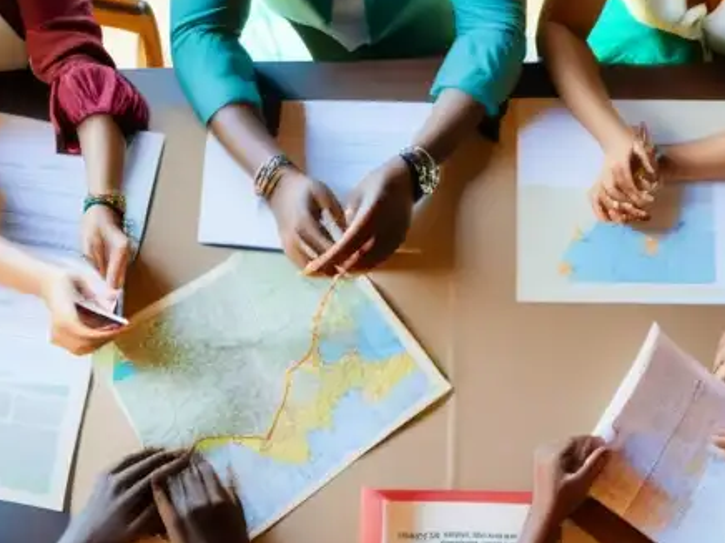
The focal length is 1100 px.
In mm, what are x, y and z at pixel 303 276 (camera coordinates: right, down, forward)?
(-73, 8, 1407)

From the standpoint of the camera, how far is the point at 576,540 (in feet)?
4.18

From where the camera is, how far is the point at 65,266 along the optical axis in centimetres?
142

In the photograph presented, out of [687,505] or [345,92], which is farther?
[345,92]

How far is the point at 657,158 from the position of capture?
1384 millimetres

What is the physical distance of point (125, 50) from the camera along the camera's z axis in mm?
2385

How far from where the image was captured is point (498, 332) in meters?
1.35

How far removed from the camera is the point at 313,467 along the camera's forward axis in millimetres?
1323

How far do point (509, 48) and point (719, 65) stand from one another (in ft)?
0.92

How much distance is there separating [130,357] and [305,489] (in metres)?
0.28

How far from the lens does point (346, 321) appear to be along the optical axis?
1.38 meters

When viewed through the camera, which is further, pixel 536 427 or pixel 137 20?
pixel 137 20

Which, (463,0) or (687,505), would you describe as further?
(463,0)

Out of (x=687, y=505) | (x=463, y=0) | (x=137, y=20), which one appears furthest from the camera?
(x=137, y=20)

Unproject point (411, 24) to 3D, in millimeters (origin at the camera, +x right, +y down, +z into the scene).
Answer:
(75, -364, 1654)

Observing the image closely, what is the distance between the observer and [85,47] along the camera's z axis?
151 cm

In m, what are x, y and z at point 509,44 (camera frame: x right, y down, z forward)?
(0.19, -0.30, 1.45)

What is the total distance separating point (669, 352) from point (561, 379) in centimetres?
13

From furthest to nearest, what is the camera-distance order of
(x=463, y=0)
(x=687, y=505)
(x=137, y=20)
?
1. (x=137, y=20)
2. (x=463, y=0)
3. (x=687, y=505)

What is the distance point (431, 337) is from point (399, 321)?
1.8 inches

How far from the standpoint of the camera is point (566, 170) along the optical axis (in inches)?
56.2

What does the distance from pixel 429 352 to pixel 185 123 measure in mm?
453

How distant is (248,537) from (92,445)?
23cm
